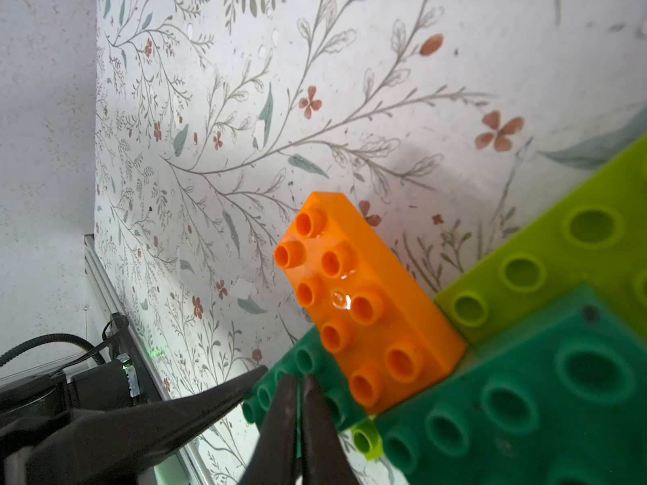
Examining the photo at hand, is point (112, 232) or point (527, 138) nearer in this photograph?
point (527, 138)

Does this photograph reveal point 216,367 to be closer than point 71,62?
Yes

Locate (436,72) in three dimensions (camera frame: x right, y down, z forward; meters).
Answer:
(0.041, -0.058, 0.102)

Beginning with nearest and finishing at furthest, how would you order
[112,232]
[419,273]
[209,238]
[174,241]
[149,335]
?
[419,273] < [209,238] < [174,241] < [149,335] < [112,232]

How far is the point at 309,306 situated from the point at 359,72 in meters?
0.10

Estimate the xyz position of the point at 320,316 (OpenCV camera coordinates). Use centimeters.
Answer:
(-0.2, 2.2, 8.7)

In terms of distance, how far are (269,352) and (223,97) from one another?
0.17 metres

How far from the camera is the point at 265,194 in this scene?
0.17 meters

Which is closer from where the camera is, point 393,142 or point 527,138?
point 527,138

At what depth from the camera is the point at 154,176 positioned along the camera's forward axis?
26.5cm

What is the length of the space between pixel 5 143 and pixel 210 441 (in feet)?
1.66

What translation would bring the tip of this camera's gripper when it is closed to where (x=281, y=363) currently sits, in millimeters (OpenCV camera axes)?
(-8, -6, 8)

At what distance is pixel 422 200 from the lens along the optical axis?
11.0cm

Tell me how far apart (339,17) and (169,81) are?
18.2cm

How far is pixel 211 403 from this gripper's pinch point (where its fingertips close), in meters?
0.05

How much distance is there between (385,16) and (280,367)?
136 mm

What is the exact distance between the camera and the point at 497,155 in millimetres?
95

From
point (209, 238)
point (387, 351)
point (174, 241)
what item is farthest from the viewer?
point (174, 241)

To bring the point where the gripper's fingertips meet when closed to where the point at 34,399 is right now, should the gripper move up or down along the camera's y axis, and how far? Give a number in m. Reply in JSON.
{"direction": "down", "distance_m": 0.093}

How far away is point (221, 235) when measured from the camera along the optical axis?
0.20 metres

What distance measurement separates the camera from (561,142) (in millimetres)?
85

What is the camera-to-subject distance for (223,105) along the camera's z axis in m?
0.18

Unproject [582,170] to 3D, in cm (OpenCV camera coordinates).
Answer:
(7.3, -1.9, 8.3)

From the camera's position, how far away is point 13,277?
1.442 feet

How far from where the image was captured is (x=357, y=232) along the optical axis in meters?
0.09

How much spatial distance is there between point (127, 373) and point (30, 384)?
0.294ft

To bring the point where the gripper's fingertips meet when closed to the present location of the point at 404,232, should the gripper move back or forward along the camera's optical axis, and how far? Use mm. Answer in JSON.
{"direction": "forward", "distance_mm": 20}
